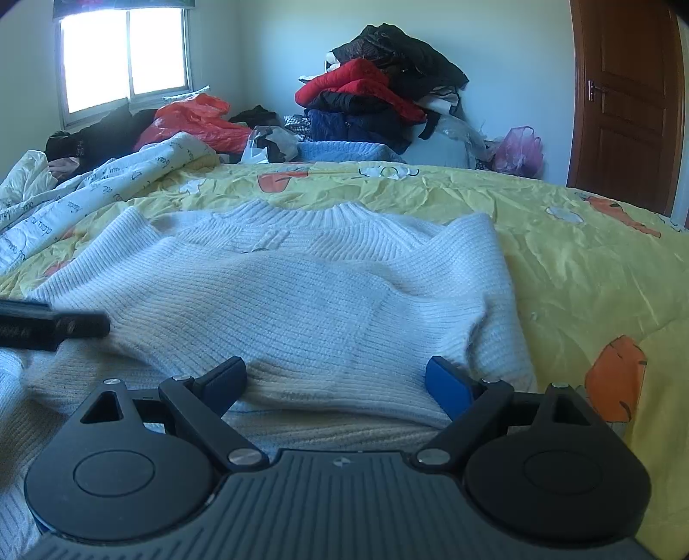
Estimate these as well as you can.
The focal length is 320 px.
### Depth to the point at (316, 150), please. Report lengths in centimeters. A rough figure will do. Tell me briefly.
The distance between the lens and the point at (316, 150) is 80 centimeters.

